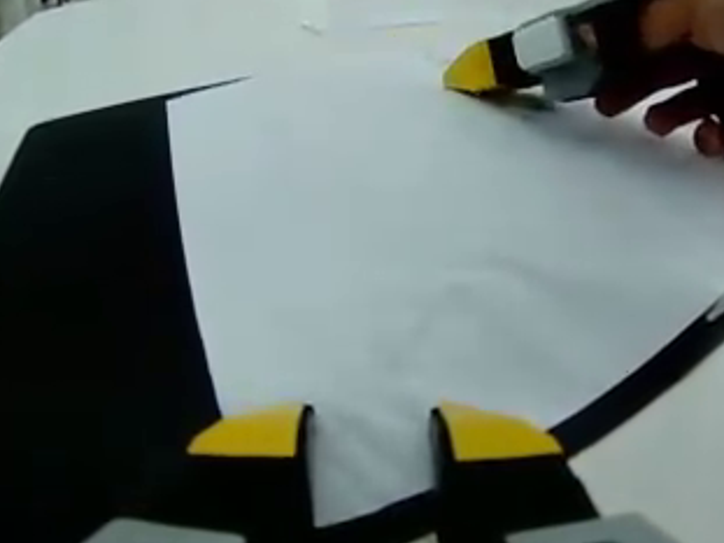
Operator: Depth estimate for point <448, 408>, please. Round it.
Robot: 5 inches
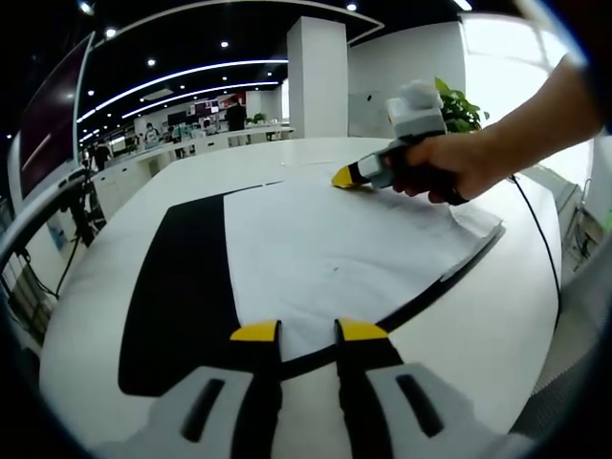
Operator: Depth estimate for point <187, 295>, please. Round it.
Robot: 6 inches
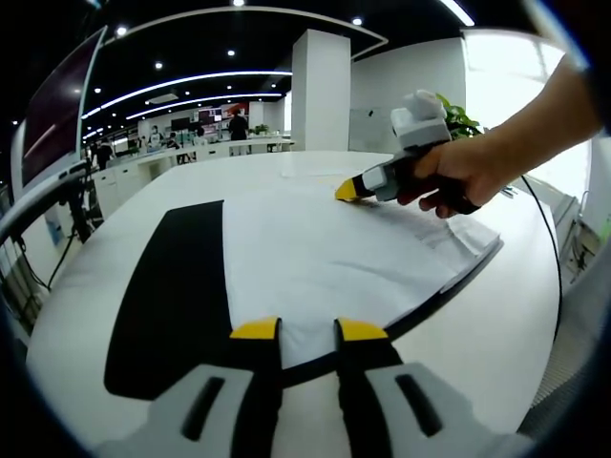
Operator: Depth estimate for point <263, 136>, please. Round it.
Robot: 173 inches
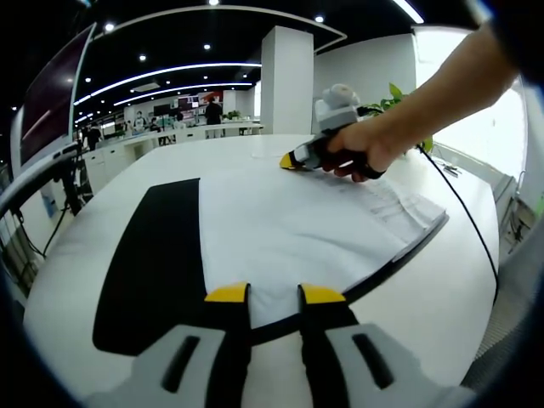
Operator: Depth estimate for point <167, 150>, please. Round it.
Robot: 27 inches
